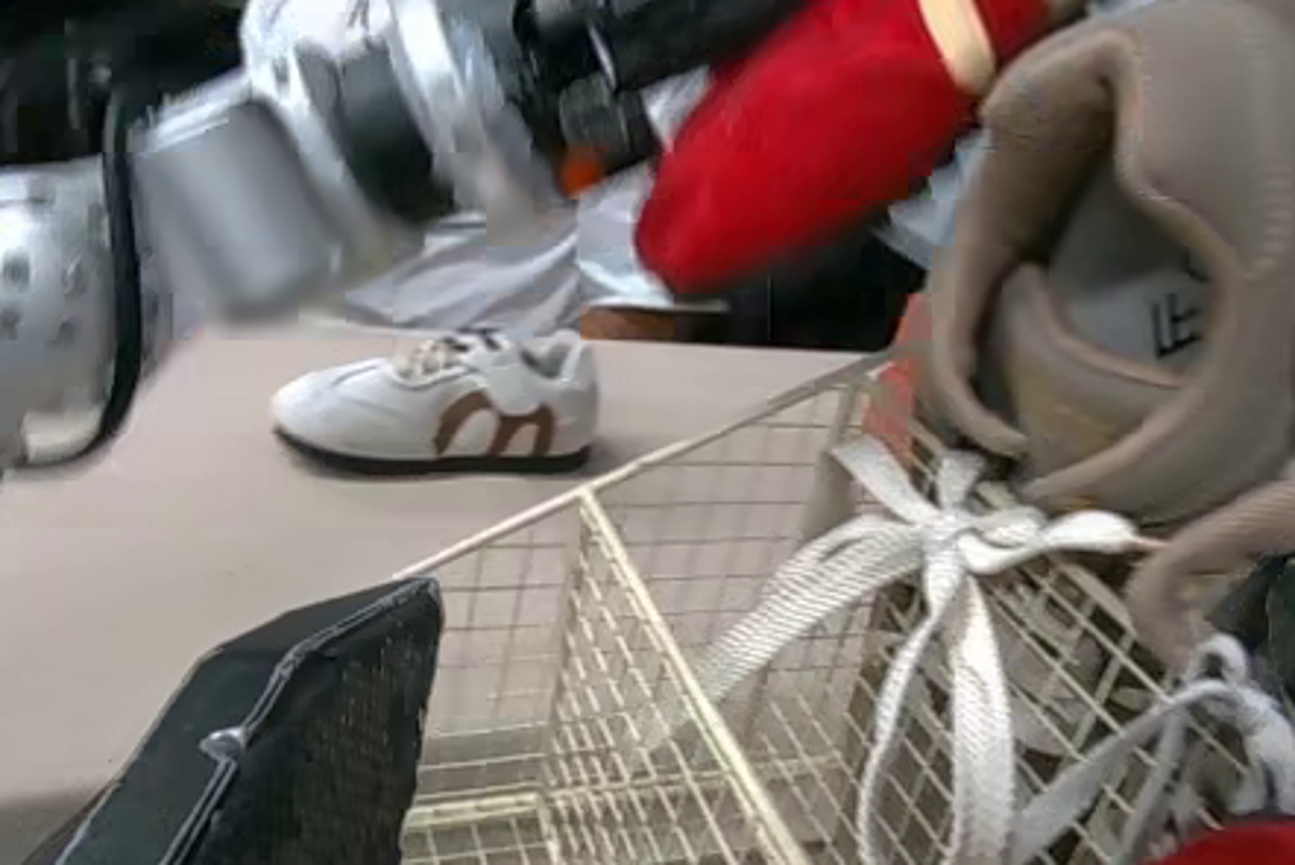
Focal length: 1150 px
Hey, can you tell me if the white shoe is wider than 6.2 inches? Write 1 for yes and 0 for no. 0
Answer farther or closer: relative to the camera, which way must the white shoe move to reach the white shirt seen at (528, 282)? Farther.
